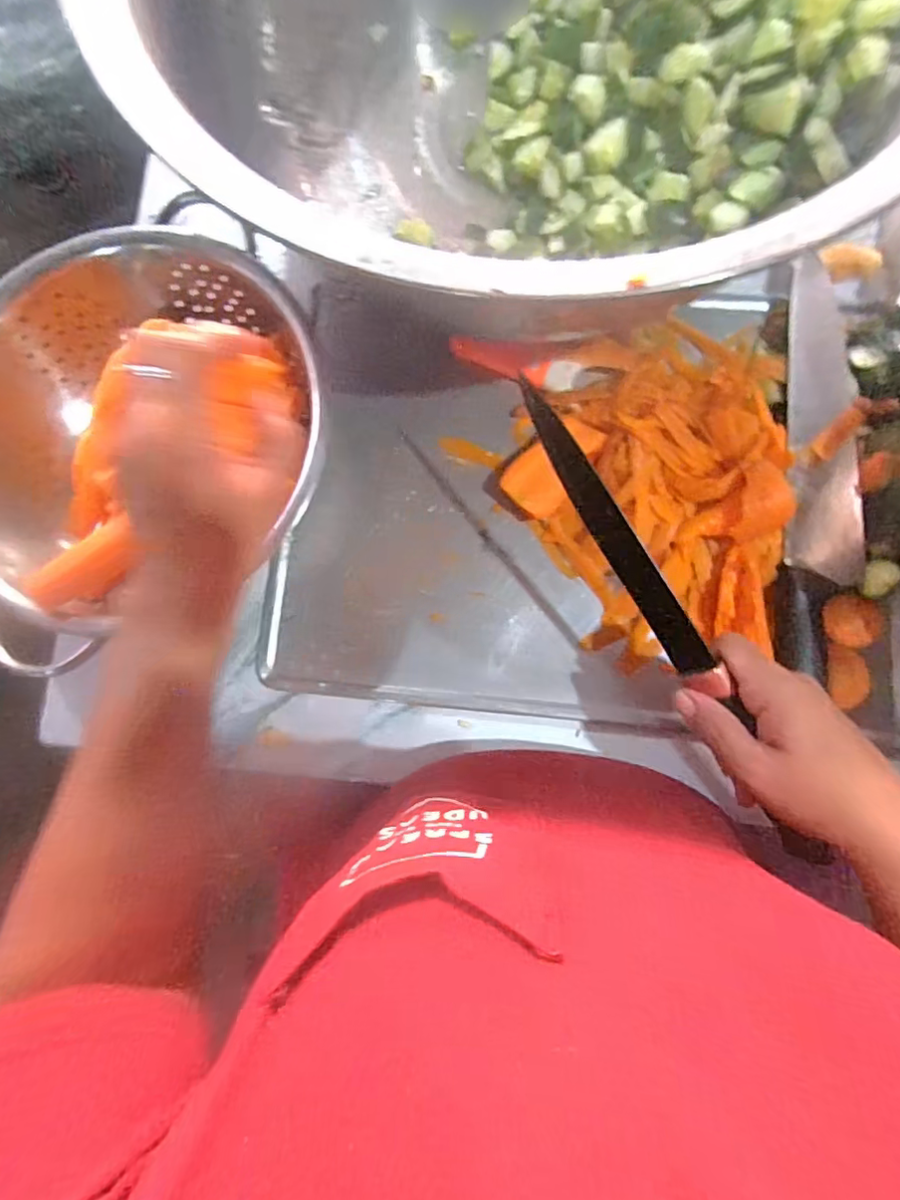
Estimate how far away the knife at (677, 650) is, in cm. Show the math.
Edge pixels: (519, 383), (819, 863)
Real size across the view: about 31.4 cm
Apparent size = sqrt((819 - 519)^2 + (863 - 383)^2) = 566 px
Focal length: about 560 px
Distance from the camera = focal length * real size / apparent size = 560 * 31.4 / 566 = 31.1 cm
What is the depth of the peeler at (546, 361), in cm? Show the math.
Edge pixels: (454, 357), (622, 365)
Real size across the view: about 12.7 cm
Apparent size = sqrt((622 - 454)^2 + (365 - 357)^2) = 168 px
Distance from the camera = focal length * real size / apparent size = 560 * 12.7 / 168 = 42.3 cm
